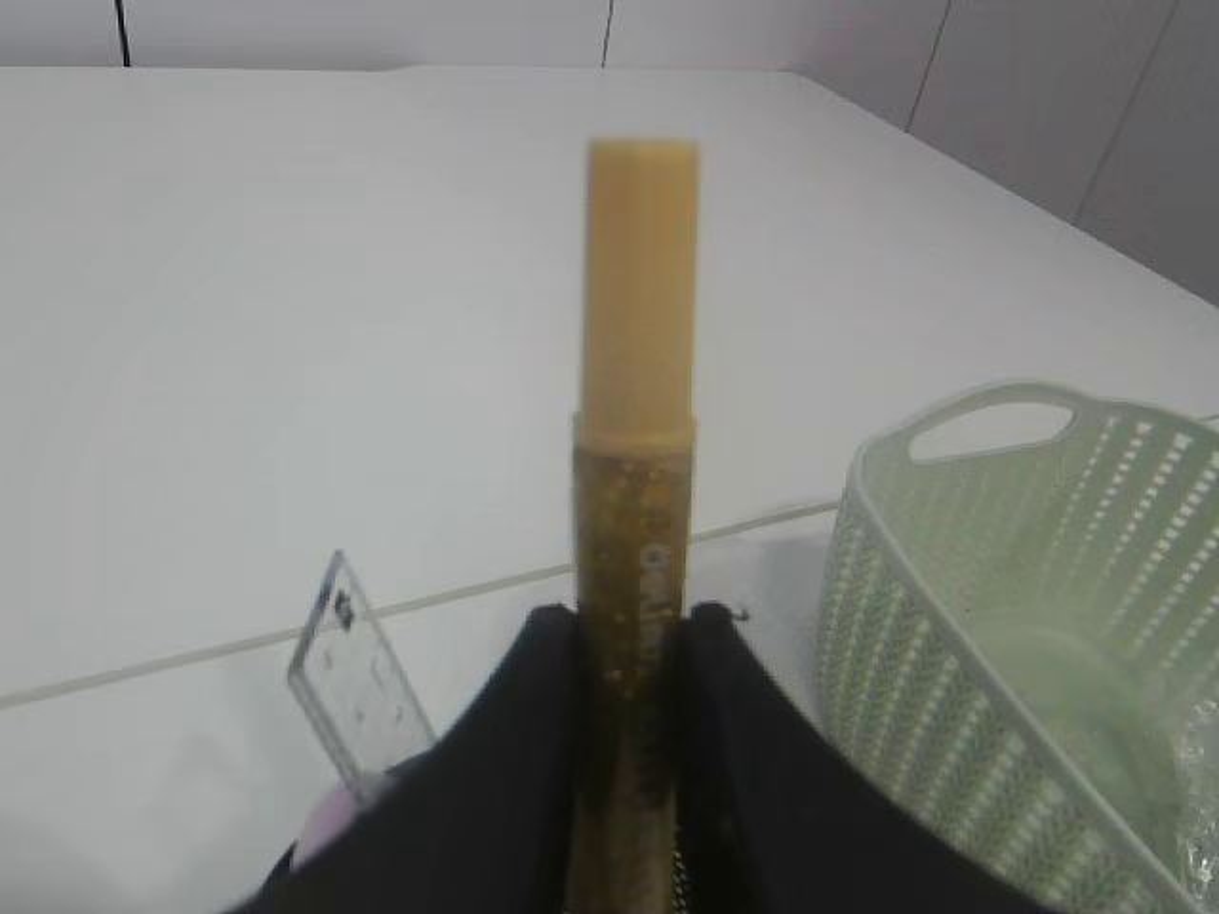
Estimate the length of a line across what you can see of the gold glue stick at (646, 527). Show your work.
Physical size ~ 1.3 cm
Edge pixels: (576, 524), (688, 530)
Size in pixels = sqrt((688 - 576)**2 + (530 - 524)**2) = 112 px
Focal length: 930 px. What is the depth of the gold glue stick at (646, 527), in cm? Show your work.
Distance = focal length * physical size / size in pixels = 930 * 1.3 / 112 = 10.8 cm
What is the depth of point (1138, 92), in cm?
109.5
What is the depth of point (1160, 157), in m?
1.095
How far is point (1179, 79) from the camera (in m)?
1.059
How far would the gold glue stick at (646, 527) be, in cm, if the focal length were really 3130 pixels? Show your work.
Distance = focal length * physical size / size in pixels = 3130 * 1.3 / 112 = 36.3 cm
